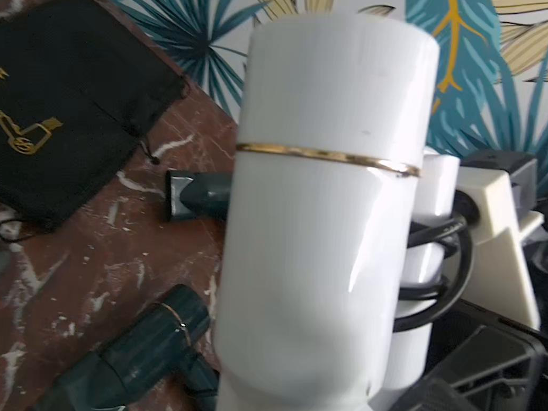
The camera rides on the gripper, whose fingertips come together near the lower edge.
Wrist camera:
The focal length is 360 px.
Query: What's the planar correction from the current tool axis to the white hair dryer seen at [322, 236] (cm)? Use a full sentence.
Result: To line the gripper up with the white hair dryer seen at [322, 236] in its own frame, it should move 2.1 cm right and 3.2 cm up.
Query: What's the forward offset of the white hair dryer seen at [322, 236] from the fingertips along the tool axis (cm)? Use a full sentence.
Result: Ignoring sideways offset, the white hair dryer seen at [322, 236] is ahead of the fingertips along the gripper's axis by 2.4 cm.
